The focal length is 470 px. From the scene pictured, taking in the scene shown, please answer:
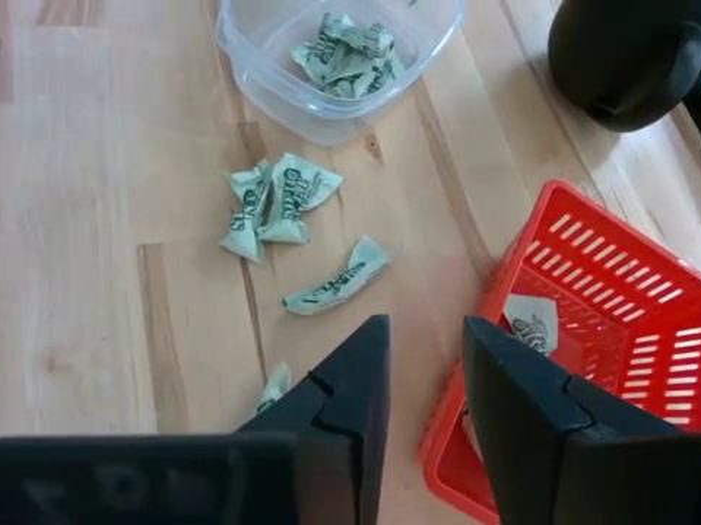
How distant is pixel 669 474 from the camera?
42 mm

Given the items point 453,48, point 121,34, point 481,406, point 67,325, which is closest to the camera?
point 481,406

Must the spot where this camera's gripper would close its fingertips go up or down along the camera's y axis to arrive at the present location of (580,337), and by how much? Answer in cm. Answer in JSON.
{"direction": "down", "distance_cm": 2.4}

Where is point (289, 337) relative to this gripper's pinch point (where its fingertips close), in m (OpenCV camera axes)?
(-0.047, 0.017, 0.114)

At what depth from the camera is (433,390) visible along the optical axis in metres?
0.23

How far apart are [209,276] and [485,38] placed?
255 millimetres

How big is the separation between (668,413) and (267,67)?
246 mm

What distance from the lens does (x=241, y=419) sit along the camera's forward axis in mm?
205

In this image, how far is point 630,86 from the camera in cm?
27.7

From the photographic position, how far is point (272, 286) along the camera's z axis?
9.02 inches

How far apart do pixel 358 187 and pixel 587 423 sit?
211mm

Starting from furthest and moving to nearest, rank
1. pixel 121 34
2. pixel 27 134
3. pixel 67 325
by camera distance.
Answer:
1. pixel 121 34
2. pixel 27 134
3. pixel 67 325

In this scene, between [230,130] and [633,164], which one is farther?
[633,164]

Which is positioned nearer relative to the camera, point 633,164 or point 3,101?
point 3,101

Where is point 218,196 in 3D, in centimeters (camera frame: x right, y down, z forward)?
(-6.4, -3.3, 24.1)

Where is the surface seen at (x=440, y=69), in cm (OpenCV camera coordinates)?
(5.9, -12.8, 30.9)

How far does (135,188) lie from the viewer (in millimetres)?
233

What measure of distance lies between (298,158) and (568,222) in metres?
0.14

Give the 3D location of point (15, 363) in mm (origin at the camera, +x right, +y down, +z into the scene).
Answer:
(-130, 39, 195)

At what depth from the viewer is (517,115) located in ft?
1.02

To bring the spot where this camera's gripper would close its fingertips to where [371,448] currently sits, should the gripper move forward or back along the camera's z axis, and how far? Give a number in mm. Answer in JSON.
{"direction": "back", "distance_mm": 38}

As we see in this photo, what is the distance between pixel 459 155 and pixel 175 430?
0.21 metres

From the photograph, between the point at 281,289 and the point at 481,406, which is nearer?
the point at 481,406

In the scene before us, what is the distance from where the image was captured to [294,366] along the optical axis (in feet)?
0.71

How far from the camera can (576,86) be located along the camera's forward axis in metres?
0.30

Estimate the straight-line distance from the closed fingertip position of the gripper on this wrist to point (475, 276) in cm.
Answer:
15.7

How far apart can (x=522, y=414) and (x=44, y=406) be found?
0.19 metres
